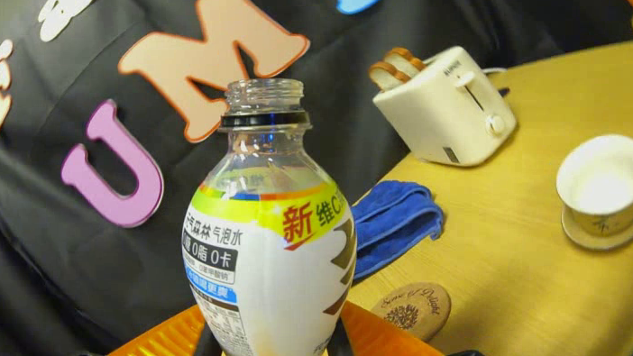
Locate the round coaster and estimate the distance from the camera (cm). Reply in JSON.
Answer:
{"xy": [410, 310], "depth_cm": 21.9}

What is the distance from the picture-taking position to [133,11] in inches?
18.15

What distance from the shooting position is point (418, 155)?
48.8cm

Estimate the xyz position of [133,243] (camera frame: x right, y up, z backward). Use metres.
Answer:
(-0.404, -0.170, -0.533)

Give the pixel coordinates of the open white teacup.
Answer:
[604, 186]

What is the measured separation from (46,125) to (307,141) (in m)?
0.644

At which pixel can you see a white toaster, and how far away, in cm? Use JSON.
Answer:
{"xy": [446, 104], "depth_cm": 31.2}

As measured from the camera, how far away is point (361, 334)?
3.58 inches

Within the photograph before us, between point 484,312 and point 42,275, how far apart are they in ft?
3.099

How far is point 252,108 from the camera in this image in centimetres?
7.6

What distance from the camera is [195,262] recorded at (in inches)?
2.74

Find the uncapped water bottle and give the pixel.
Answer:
(266, 244)

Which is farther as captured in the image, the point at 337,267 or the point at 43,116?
the point at 43,116

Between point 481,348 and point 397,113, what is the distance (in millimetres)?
371

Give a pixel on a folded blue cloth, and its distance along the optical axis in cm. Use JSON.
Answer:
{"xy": [394, 222], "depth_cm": 33.9}

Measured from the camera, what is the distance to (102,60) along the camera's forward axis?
0.466 m

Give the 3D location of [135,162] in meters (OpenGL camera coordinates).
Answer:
(-0.374, 0.037, -0.515)

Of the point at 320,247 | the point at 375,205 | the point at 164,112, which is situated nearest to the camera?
the point at 320,247

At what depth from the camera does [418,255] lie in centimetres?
29.3

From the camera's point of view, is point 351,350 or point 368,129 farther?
point 368,129

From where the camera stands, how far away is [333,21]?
546mm

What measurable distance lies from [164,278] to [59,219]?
0.323m
